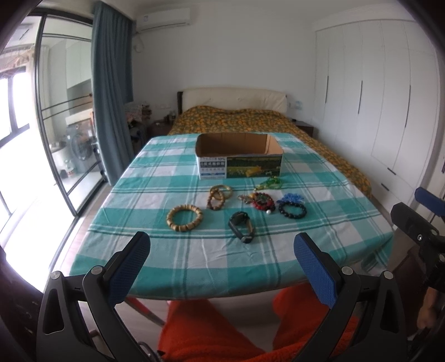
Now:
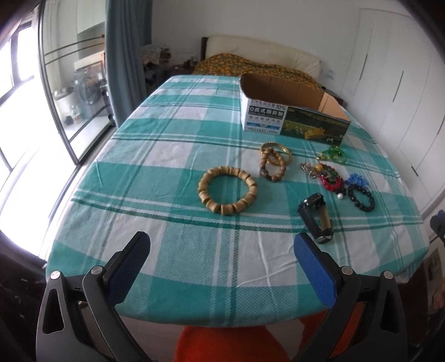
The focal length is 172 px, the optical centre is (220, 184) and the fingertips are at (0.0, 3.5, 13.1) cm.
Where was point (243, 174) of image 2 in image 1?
[194, 208]
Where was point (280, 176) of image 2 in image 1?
[220, 206]
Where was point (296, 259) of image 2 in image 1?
[227, 253]
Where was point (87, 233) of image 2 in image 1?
[100, 248]
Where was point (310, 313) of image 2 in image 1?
[241, 288]
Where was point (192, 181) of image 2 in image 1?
[164, 215]
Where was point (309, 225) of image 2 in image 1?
[237, 233]
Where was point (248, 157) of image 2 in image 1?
[201, 197]
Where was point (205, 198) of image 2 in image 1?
[170, 223]
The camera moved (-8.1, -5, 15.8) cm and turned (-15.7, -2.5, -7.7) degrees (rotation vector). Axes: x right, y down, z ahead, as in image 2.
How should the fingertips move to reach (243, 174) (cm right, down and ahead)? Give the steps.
In image 1: (194, 208)
Lens distortion: small
Corrected for the turn = (194, 208) rotated by (15.7, 2.5, 7.7) degrees = (202, 158)
Parallax in x = 202 - 243 = -41 px
Pixels from centre = 202 - 220 = -18 px
Depth = (focal length · move right - pixels from centre · move ahead) / parallax = (172 · (-8.1) - (-18) · 15.8) / (-41) = (-1393.2 - (-284.4)) / (-41) = -1108.8 / (-41) = 27.0 cm
Right of the camera = (x - centre x) · depth / focal length = (243 - 220) · 27.0 / 172 = 3.6 cm
Down from the camera = (y - centre y) · depth / focal length = (174 - 184) · 27.0 / 172 = -1.6 cm
Offset = (right, down, depth) - fingertips = (3.6, -1.6, 27.0) - (0.0, 3.5, 13.1) = (3.6, -5.1, 13.9) cm
Between the fingers? no
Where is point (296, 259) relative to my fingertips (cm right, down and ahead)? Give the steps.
In image 1: (227, 253)
Lens distortion: too large to triangulate
Estimated depth ≈ 18.9 cm
Right of the camera ≈ 9.6 cm
Down from the camera ≈ 9.6 cm
Offset = (right, down, depth) - fingertips = (9.6, 9.6, 18.9) - (0.0, 3.5, 13.1) = (9.6, 6.1, 5.8) cm
Between the fingers? no
